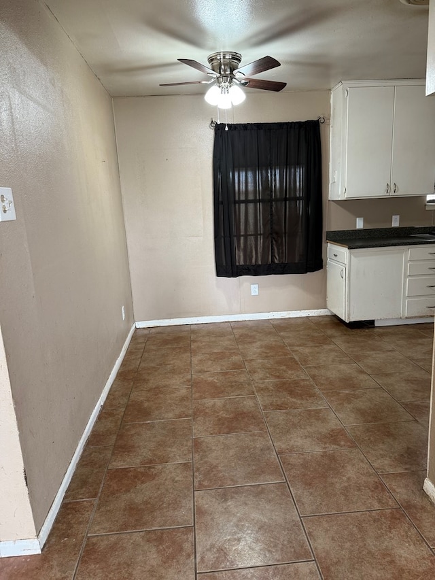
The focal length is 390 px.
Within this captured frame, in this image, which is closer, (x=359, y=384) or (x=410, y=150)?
(x=359, y=384)

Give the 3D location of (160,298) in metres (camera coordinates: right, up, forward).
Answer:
(-0.64, -0.10, 4.41)

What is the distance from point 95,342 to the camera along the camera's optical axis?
2668 millimetres

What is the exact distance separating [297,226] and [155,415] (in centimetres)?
257

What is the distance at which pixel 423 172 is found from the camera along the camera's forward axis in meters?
3.97

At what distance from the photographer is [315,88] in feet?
13.2

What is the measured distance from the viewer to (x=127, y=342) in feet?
12.8

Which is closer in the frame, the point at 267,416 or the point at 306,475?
the point at 306,475

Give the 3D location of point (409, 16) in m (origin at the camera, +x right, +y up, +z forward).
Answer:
(1.19, 1.70, 2.44)

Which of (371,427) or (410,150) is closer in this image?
(371,427)

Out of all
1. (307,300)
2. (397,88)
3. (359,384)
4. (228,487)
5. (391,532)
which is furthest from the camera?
(307,300)

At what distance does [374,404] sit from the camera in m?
2.58

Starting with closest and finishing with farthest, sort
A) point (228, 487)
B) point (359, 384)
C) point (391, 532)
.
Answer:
point (391, 532)
point (228, 487)
point (359, 384)

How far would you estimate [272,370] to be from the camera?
3205mm

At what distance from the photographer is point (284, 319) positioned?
4504 millimetres

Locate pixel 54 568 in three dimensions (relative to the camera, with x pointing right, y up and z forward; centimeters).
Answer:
(-62, -105, 148)

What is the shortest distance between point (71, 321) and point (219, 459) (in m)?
1.10

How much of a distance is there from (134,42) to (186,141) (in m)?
1.49

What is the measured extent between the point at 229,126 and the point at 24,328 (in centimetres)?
322

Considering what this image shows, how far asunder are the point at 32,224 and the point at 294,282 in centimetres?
325

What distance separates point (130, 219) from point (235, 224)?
1.14 meters

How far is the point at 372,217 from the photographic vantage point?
14.3ft

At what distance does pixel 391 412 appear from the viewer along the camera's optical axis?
8.14ft
